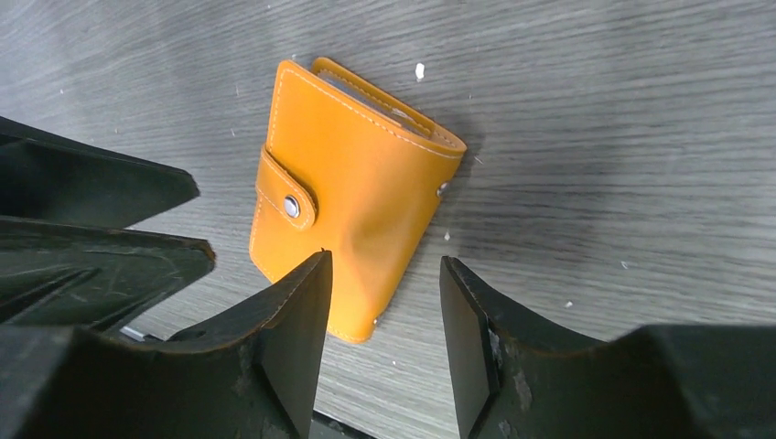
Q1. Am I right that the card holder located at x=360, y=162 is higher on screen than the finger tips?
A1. Yes.

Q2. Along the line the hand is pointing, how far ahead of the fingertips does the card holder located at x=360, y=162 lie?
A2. 2.3 cm forward.

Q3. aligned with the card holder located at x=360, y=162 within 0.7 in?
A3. no

